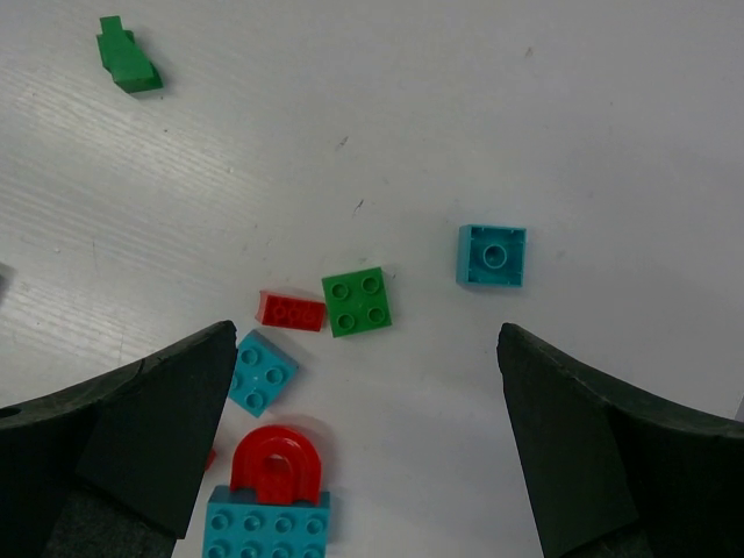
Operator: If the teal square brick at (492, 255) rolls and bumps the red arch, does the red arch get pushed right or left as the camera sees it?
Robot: Left
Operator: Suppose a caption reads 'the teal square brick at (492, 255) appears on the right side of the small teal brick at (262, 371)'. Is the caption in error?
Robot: No
